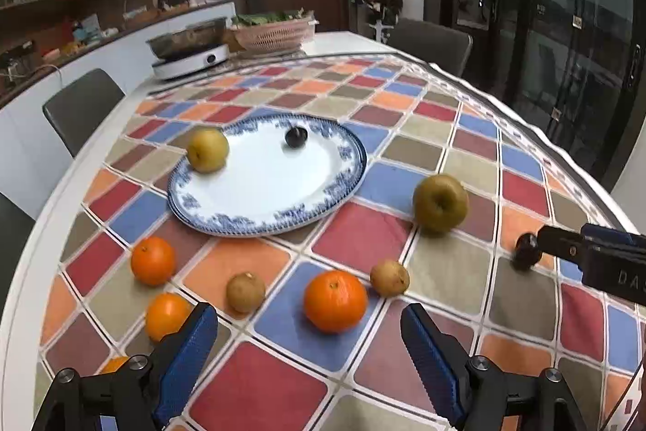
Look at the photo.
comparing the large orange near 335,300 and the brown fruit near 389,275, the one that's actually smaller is the brown fruit.
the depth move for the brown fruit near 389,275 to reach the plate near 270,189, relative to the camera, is farther
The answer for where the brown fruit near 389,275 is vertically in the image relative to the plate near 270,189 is down.
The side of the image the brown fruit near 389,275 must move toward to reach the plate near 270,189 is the left.
